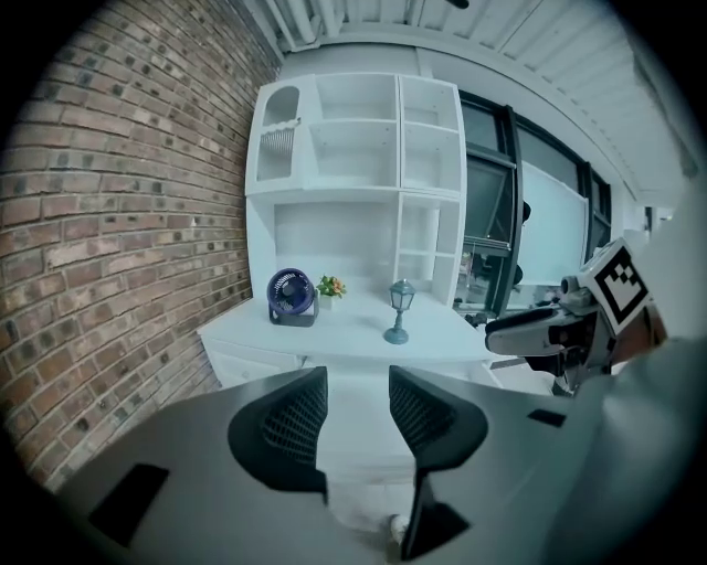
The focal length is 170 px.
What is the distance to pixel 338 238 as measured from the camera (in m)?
0.993

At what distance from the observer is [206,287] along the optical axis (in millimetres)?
602

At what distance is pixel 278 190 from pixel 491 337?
84.3 cm

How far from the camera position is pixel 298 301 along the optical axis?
0.521m

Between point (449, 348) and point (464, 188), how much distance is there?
655mm

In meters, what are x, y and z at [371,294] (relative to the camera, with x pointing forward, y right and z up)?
(0.904, 0.085, -0.052)

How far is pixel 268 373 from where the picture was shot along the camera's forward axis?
17.99 inches

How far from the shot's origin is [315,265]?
103.9 centimetres

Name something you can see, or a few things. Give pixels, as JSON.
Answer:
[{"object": "drawer", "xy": [356, 441]}]

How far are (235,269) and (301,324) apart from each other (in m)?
0.571

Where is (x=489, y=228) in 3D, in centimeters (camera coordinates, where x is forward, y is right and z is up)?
(128.8, 125.8, 52.5)

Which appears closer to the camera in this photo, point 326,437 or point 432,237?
point 326,437

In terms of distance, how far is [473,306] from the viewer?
5.028 feet

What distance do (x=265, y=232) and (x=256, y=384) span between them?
37.78 inches

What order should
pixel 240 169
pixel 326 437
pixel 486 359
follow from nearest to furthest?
pixel 326 437, pixel 486 359, pixel 240 169

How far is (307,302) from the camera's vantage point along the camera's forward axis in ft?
1.704

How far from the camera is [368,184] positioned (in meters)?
0.839
